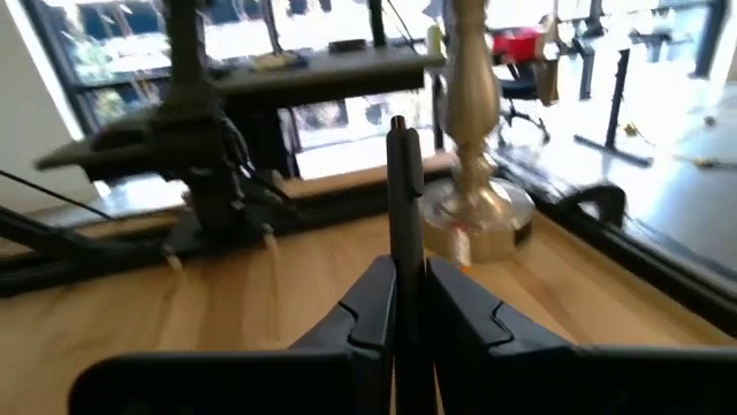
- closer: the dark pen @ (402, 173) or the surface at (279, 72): dark pen @ (402, 173)
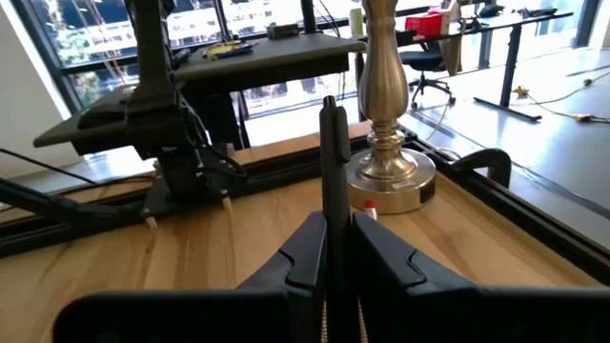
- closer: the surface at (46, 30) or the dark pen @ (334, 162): dark pen @ (334, 162)
